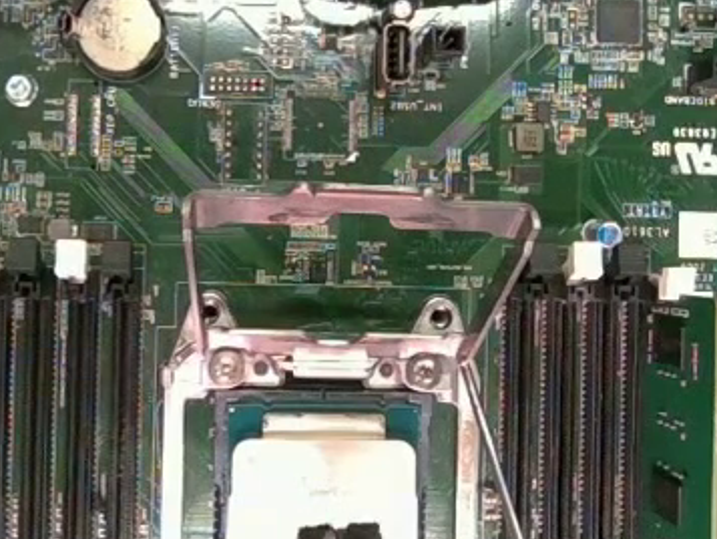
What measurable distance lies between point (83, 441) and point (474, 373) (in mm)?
96

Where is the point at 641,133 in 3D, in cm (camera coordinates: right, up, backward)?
(7.1, 3.4, -20.5)

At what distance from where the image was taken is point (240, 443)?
7.29 inches

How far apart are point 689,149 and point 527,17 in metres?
0.053

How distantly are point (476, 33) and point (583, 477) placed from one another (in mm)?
112

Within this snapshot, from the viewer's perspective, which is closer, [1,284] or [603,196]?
[1,284]

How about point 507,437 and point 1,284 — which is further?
point 507,437

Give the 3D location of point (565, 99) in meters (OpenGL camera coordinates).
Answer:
(0.052, 0.043, -0.202)

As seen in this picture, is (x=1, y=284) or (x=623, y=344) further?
(x=623, y=344)

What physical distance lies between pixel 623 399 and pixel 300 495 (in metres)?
0.081

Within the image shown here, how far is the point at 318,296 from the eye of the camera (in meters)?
0.195

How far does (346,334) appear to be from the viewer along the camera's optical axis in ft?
0.641

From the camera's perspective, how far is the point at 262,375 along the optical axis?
0.189 meters

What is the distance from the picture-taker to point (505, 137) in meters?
0.200

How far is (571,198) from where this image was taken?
20.3cm

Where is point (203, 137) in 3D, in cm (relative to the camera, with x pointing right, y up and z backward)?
(-3.8, 3.2, -19.1)

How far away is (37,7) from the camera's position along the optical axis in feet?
0.607

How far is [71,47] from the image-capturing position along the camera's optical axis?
184mm

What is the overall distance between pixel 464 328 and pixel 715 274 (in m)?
0.066

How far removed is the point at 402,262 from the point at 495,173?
0.032 meters

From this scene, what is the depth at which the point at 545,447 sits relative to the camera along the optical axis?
7.88 inches
